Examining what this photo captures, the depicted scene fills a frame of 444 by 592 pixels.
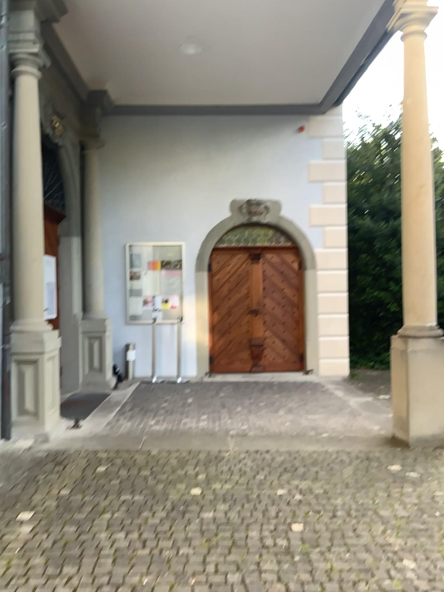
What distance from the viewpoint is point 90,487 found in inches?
142

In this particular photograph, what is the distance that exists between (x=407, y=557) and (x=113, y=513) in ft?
5.80

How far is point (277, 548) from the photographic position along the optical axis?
2.75 metres

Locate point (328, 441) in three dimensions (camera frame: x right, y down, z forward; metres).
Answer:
(1.04, 1.47, 4.78)

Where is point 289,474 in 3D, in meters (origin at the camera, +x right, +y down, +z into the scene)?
(0.55, 1.48, 3.96)

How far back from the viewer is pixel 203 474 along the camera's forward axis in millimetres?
3934

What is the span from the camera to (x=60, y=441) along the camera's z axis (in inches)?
179

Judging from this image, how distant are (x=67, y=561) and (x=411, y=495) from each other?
2386 millimetres

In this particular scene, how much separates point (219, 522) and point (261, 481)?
31.5 inches

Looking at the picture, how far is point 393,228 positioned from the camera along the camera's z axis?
4.68 m

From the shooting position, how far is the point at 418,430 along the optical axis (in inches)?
167

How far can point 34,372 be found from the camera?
181 inches

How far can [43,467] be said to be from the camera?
4.00 m

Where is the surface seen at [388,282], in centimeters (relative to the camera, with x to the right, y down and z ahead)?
(161, -7, 474)

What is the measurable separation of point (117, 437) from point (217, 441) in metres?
0.97

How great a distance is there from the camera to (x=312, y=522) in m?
3.08
